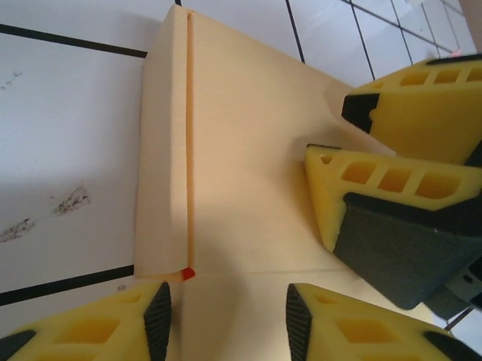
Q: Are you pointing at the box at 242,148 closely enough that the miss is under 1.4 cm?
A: no
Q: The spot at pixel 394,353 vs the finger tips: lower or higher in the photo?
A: lower
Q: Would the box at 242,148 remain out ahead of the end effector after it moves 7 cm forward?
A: no
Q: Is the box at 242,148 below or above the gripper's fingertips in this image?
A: above
